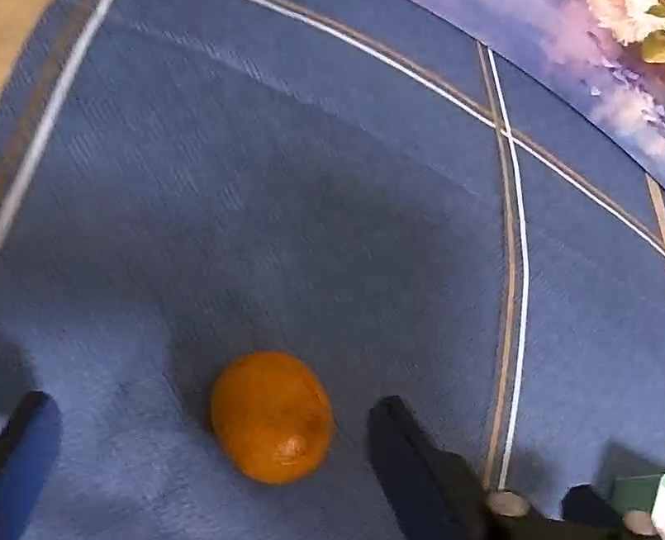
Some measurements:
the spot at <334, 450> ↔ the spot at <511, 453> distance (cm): 8.7
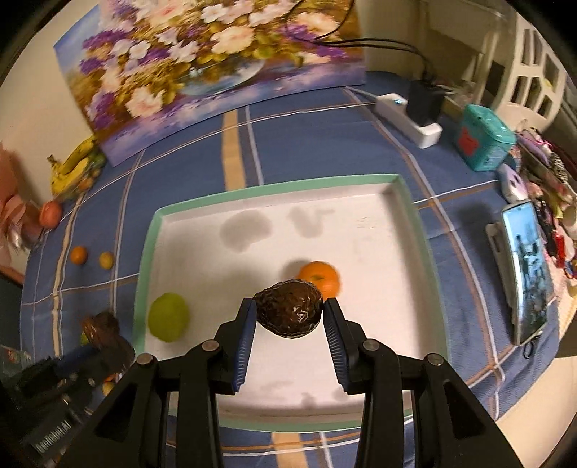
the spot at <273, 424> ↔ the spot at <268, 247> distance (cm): 17.0
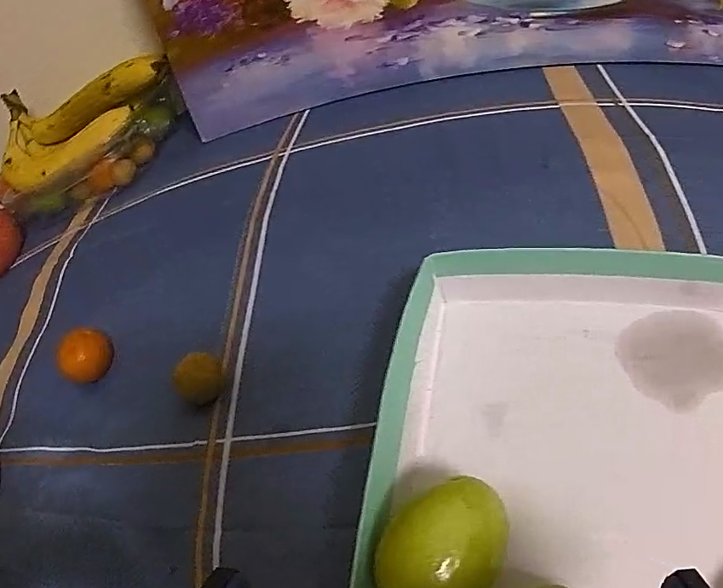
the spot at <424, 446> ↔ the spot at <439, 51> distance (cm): 31.3
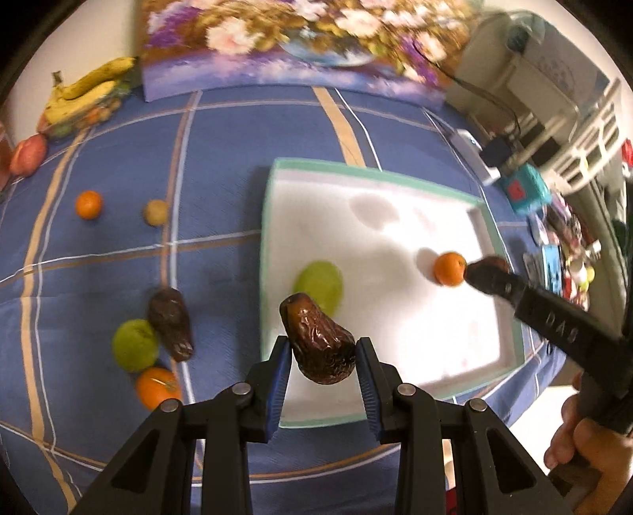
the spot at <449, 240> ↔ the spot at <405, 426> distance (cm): 25.9
